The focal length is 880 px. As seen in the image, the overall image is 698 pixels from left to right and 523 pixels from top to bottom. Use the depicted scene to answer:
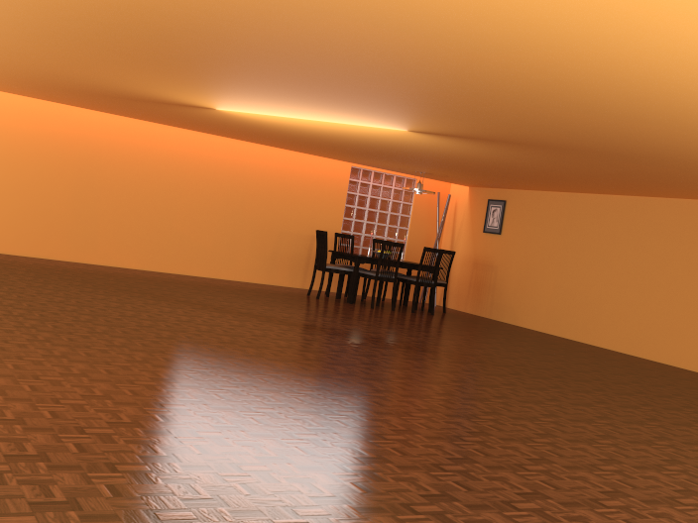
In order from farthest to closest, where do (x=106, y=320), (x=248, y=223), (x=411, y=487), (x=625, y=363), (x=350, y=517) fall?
(x=248, y=223) > (x=625, y=363) > (x=106, y=320) > (x=411, y=487) > (x=350, y=517)

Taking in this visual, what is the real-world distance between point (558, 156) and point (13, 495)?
5.64 m

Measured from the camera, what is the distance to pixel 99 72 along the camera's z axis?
649 centimetres

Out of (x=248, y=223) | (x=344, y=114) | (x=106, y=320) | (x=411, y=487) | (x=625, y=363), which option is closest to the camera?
(x=411, y=487)

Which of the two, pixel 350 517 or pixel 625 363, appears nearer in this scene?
pixel 350 517

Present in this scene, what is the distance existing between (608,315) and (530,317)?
1.25m

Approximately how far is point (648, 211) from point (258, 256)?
475 centimetres

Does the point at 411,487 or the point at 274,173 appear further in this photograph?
the point at 274,173

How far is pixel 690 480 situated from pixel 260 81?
3497 millimetres

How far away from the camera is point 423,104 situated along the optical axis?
18.3 ft

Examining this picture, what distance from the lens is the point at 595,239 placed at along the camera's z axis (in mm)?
10077

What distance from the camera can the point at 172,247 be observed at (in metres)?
10.6

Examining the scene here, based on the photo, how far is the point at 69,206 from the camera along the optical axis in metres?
9.99

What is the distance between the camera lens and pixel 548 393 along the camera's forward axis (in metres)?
5.73

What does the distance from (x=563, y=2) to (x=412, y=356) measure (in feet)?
12.9

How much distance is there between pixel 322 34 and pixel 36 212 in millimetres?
6734

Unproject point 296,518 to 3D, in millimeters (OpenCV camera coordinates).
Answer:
(-149, 736, 2545)

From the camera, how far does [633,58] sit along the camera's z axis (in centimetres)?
356

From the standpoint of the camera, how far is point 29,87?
327 inches

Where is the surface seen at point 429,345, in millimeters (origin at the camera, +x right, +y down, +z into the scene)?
(679, 702, 7409)

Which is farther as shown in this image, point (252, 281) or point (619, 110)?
point (252, 281)

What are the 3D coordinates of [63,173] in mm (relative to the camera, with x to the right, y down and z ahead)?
(-3220, -993, 9912)

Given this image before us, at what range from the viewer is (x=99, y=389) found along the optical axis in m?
3.79
